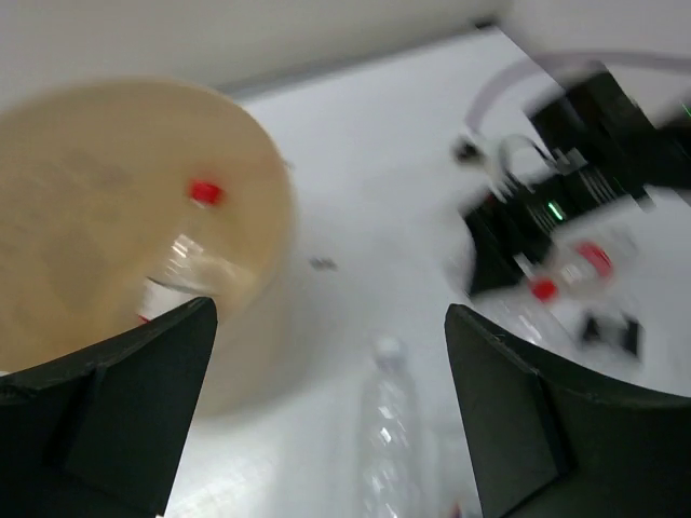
> I need to know which of the point at <487, 80> and the point at <257, 171> is farther from the camera. Tell me briefly.
That's the point at <487, 80>.
> Distance of the point at <545, 304> from the lens? Tell me briefly.
It's roughly 21.4 inches from the lens.
> Determine whether the point at <260, 80> is located at a distance greater than 43 inches from the camera. Answer yes or no.
no
> depth of the point at <376, 455>
Tell me briefly.
Around 17.2 inches.
> Give the depth of the point at <591, 262> relative to the camera. Tell me briefly.
Looks like 22.8 inches.
> What's the distance from my viewpoint to the point at <46, 132>? Tell me briefly.
That's 12.7 inches.
